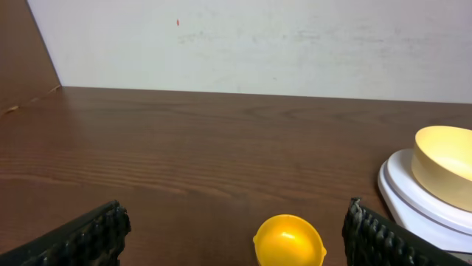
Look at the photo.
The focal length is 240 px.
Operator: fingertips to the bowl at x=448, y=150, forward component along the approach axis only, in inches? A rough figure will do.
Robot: 8 inches
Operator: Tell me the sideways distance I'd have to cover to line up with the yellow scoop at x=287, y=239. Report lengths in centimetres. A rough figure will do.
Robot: 5 centimetres to the right
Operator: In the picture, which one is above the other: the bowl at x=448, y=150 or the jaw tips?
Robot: the bowl at x=448, y=150
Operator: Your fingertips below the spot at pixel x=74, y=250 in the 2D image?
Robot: no
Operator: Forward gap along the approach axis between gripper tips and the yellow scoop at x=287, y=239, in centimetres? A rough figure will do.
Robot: 11 centimetres
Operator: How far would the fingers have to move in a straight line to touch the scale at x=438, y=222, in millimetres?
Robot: 271 millimetres
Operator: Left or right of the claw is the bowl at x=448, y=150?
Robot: right
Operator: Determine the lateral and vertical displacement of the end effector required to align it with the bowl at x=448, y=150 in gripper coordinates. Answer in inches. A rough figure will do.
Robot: 11 inches to the right / 3 inches down
